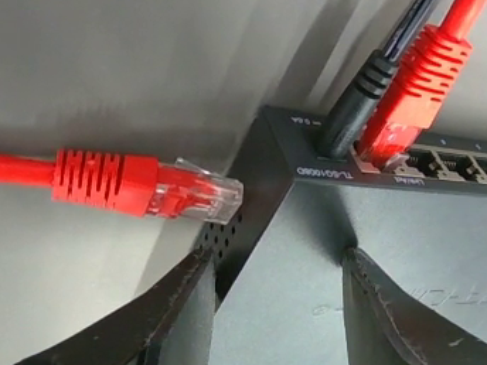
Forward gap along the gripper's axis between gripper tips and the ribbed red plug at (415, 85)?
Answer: about 2 cm
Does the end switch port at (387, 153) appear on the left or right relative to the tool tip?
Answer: right
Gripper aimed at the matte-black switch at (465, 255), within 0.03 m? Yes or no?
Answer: no
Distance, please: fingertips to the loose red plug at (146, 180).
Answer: about 4 cm
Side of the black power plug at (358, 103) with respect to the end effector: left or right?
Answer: right
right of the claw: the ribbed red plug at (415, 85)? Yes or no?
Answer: yes
